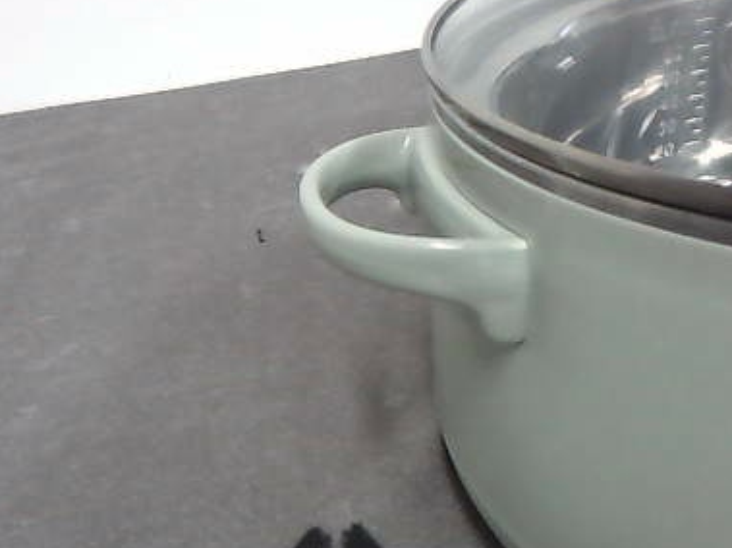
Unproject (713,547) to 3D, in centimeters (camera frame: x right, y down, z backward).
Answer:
(6.9, 5.4, -17.2)

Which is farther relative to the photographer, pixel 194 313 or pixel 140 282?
pixel 140 282

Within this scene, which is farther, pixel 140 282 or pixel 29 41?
pixel 29 41

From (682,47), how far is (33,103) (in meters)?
0.567

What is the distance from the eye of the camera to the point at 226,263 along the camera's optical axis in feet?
1.508

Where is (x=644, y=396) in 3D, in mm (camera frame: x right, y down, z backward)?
(53, 24, -168)

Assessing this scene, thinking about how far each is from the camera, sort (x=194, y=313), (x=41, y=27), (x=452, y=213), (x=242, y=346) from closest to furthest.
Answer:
(x=452, y=213)
(x=242, y=346)
(x=194, y=313)
(x=41, y=27)

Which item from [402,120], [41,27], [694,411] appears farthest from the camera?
[41,27]

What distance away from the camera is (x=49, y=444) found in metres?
0.345

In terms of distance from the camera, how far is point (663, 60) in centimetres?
31.7

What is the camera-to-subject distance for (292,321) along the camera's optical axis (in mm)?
403

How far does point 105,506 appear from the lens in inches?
12.21

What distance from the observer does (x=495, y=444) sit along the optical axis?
22.3 cm

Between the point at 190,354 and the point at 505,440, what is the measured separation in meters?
0.206

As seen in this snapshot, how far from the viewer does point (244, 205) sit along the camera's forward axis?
52.3cm

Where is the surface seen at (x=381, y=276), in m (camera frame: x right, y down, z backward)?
(0.003, 0.001, -0.189)

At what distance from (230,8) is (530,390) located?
1.951 feet

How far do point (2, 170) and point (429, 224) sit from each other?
0.493 metres

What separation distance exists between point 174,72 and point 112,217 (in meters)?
0.246

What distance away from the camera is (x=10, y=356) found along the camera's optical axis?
16.01 inches

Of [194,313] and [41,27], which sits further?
[41,27]

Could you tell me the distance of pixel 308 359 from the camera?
37.5cm
